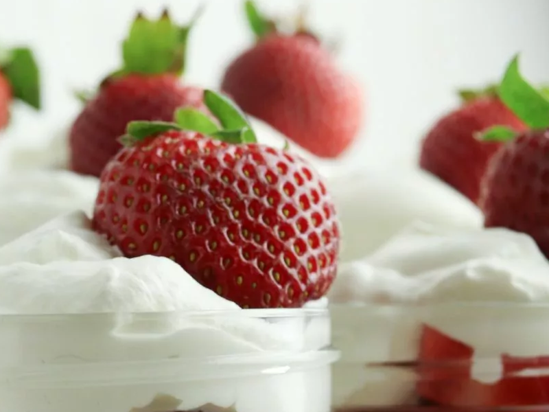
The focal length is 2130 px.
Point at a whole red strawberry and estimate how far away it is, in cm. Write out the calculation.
Location: (222, 209)
Edge pixels: (117, 156), (337, 266)
Span in the image = sqrt((337 - 117)**2 + (266 - 156)**2) = 246 px
Physical span ~ 3.9 cm
Distance from the camera = focal length * physical span / span in the image = 2130 * 3.9 / 246 = 33.8 cm
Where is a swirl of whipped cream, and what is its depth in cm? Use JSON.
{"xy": [87, 351], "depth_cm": 31.7}
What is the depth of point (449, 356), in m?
0.360
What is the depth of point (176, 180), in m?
0.337
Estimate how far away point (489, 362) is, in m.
0.359
